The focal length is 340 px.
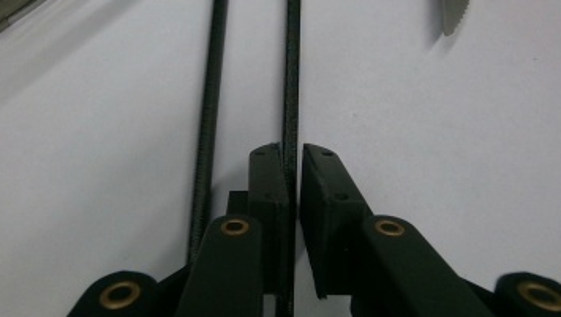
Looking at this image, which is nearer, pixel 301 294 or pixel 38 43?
pixel 301 294

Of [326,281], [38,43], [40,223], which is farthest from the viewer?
[38,43]

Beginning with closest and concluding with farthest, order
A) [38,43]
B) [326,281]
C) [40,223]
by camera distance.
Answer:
1. [326,281]
2. [40,223]
3. [38,43]

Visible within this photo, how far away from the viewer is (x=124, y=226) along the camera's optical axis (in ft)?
0.359

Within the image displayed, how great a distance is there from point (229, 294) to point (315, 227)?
0.034m

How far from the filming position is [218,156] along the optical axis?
4.73 inches

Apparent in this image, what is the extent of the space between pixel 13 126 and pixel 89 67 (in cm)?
3.5

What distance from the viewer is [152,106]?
4.96 inches

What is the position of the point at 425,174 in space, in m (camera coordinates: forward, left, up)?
(0.123, -0.051, -0.005)

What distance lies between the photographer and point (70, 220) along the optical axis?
4.28 inches

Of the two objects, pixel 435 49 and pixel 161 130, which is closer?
pixel 161 130

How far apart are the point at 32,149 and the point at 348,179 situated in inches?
4.35

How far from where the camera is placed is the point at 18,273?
0.102 m

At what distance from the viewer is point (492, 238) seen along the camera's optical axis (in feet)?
0.380

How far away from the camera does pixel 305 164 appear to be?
94 mm

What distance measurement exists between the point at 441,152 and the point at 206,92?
8.9 centimetres

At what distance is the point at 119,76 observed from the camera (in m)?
0.130

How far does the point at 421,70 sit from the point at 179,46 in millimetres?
98

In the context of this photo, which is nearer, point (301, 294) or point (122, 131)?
point (301, 294)

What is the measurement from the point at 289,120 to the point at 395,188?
0.044m

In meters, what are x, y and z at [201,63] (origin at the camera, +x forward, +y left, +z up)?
(0.134, 0.032, 0.038)

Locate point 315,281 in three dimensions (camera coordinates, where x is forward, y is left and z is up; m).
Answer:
(0.084, -0.008, -0.030)

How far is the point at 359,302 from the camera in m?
0.073
